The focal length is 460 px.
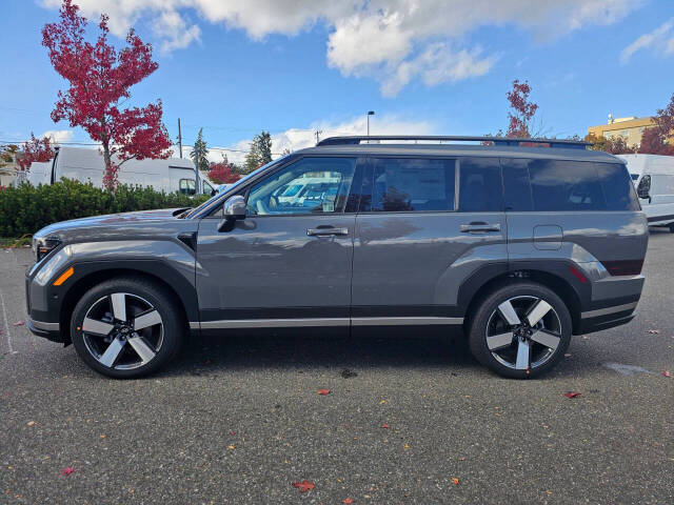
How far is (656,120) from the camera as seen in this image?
3466cm

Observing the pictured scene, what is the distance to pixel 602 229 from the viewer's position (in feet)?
12.0

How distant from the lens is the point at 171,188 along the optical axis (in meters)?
19.8

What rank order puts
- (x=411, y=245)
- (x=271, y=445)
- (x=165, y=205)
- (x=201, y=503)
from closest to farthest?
1. (x=201, y=503)
2. (x=271, y=445)
3. (x=411, y=245)
4. (x=165, y=205)

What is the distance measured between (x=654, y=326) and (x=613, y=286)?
213 centimetres

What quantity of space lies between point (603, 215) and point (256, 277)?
2794mm

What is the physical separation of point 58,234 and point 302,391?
2229 millimetres

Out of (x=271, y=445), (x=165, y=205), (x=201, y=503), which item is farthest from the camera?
(x=165, y=205)

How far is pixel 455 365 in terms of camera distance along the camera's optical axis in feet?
13.2

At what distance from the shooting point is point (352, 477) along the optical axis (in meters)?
2.42

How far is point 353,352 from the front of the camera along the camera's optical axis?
4312 millimetres

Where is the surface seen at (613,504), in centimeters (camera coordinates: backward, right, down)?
(-222, 132, 121)

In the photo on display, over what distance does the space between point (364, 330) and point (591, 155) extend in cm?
237

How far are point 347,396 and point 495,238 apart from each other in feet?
5.46

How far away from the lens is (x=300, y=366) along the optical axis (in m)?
3.95

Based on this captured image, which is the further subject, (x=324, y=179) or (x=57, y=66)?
(x=57, y=66)

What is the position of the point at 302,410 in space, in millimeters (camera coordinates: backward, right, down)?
(-3148, -233, 1078)

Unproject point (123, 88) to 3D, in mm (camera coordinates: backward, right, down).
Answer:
(-14758, -6800, -5222)

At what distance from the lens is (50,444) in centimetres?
269

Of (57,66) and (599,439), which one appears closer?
(599,439)

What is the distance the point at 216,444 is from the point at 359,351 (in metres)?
1.88

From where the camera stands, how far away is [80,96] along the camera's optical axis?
46.2 feet

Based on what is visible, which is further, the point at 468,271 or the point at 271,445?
the point at 468,271
